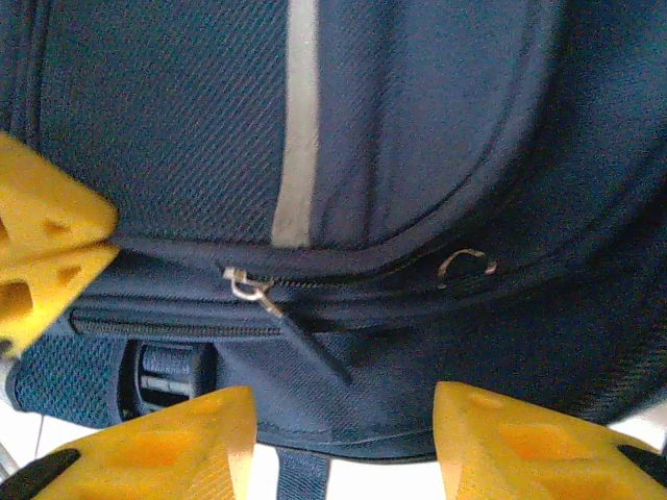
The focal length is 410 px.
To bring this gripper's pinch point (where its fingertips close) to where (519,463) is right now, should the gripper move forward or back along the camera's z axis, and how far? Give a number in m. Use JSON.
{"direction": "back", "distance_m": 0.034}

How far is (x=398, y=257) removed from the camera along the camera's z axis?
0.097 metres

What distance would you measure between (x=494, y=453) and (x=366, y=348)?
0.059m

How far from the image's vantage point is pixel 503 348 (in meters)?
0.110

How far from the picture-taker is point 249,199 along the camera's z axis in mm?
104

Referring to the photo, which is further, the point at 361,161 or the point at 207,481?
the point at 361,161

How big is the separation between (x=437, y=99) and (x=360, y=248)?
0.127 feet

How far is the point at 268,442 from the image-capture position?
0.445ft

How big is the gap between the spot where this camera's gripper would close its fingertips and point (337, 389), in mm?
30

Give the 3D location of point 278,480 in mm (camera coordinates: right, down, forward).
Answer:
(-23, 95, 171)

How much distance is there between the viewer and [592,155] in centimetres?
9.5

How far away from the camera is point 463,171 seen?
9.2 cm

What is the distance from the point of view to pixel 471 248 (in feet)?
0.332

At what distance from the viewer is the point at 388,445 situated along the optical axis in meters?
0.122

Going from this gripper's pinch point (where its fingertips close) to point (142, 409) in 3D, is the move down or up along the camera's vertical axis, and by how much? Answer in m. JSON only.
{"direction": "down", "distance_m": 0.026}

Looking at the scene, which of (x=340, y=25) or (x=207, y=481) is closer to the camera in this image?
(x=207, y=481)

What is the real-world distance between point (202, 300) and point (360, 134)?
0.210 ft

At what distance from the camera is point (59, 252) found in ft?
0.351

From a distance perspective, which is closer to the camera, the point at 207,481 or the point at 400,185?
the point at 207,481

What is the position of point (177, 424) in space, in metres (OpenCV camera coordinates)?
(-0.027, 0.030, 0.072)

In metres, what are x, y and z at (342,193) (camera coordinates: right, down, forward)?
(0.002, -0.015, 0.099)

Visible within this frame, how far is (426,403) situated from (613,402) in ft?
0.149

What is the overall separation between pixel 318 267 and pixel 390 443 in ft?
0.200

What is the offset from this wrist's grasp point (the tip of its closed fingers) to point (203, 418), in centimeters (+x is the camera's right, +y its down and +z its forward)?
(-2.6, -0.5, -1.9)

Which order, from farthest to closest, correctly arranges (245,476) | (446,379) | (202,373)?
1. (202,373)
2. (446,379)
3. (245,476)

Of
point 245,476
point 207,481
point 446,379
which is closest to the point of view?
point 207,481

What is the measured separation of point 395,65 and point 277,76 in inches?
1.12
